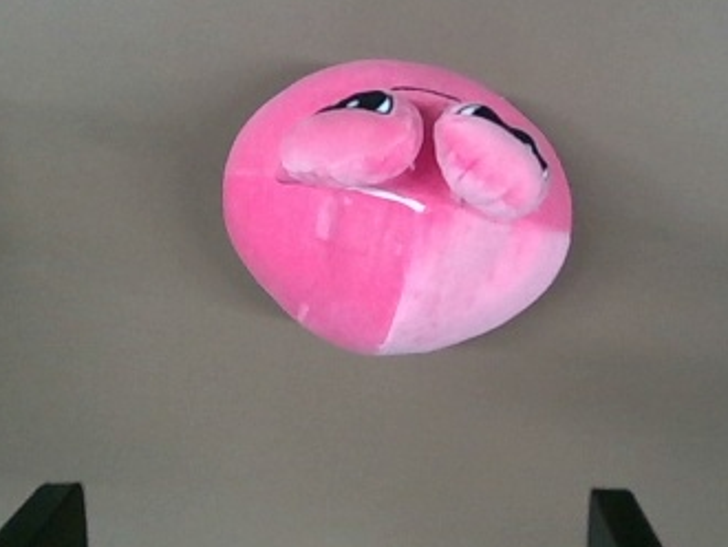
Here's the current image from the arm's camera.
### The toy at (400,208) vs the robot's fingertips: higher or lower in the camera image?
The toy at (400,208) is higher in the camera image.

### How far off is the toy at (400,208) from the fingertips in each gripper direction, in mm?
Estimate: 12 mm to the right, 29 mm up and 236 mm forward.

